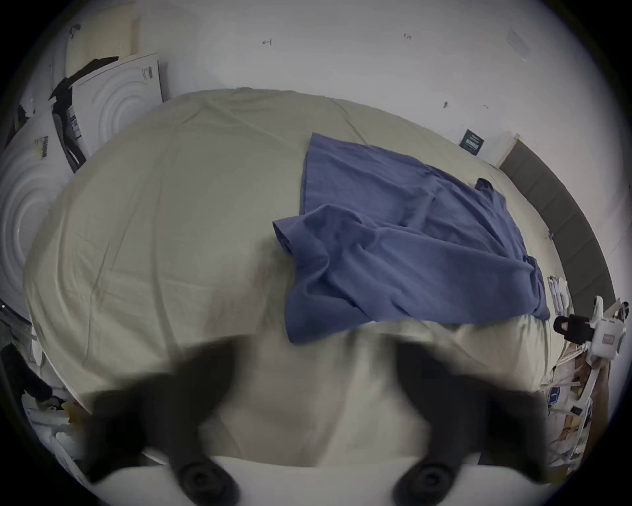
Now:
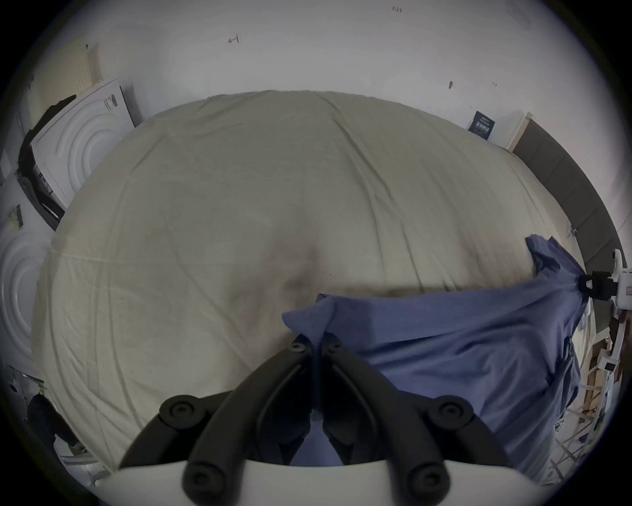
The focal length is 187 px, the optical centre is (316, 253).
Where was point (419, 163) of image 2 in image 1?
[405, 154]
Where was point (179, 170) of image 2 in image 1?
[228, 126]
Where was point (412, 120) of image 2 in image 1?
[406, 130]
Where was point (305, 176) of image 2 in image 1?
[326, 143]
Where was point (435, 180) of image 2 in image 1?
[416, 165]
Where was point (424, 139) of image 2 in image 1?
[413, 143]
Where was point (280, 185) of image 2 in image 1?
[310, 144]
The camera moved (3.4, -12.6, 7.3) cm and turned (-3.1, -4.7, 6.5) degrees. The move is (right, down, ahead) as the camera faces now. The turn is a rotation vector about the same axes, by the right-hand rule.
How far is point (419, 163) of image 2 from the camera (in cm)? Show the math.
Match in image 1: (405, 154)
Lens distortion: too large to triangulate
Depth by eye ≈ 27.9 cm
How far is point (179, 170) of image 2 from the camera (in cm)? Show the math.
Match in image 1: (228, 126)
Lens distortion: too large to triangulate
Depth by eye ≈ 22.9 cm
